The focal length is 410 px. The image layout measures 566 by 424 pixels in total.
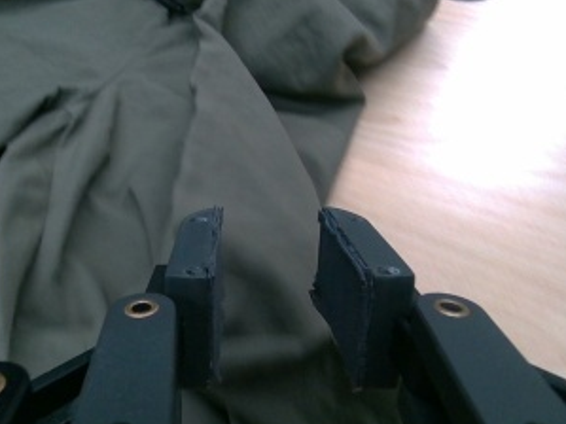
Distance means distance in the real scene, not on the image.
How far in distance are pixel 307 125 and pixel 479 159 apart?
9.1 cm

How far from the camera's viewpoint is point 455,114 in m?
0.244

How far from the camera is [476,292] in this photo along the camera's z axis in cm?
18.3

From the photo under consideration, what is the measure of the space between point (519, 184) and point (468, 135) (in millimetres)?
38

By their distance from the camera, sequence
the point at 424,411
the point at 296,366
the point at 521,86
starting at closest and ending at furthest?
the point at 424,411 → the point at 296,366 → the point at 521,86

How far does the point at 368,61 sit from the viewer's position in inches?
9.67

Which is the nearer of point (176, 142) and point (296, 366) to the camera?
point (296, 366)

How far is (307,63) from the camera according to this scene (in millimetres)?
220

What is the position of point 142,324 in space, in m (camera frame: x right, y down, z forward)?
(-0.023, 0.019, 0.066)

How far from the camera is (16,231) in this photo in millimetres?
186

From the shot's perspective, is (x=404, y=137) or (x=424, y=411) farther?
(x=404, y=137)

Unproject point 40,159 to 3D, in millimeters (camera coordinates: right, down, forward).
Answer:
(-134, -29, 215)

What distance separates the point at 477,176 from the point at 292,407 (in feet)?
0.476

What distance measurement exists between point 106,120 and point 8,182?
64mm

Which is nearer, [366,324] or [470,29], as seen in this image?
[366,324]

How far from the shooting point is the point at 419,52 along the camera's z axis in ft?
0.914

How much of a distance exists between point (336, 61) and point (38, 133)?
17.2 centimetres

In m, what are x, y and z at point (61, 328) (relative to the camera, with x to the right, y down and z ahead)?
(-0.097, 0.051, 0.169)

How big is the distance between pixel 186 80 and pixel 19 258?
0.473 feet

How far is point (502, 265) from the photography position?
0.622 ft

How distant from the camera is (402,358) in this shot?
0.078 meters

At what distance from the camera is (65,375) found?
6.2 centimetres

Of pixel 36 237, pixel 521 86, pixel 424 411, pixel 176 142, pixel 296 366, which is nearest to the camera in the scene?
pixel 424 411
